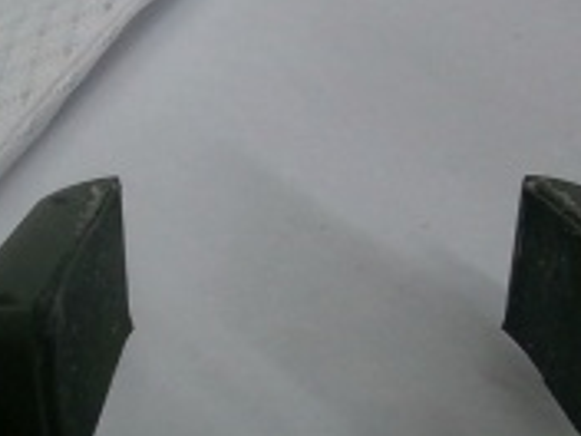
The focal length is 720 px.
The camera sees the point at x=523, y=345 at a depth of 11.5 centimetres.
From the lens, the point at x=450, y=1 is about 15.2 centimetres away.
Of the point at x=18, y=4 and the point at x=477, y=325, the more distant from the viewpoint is the point at x=18, y=4.
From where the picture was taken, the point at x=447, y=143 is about 13.8 centimetres away.
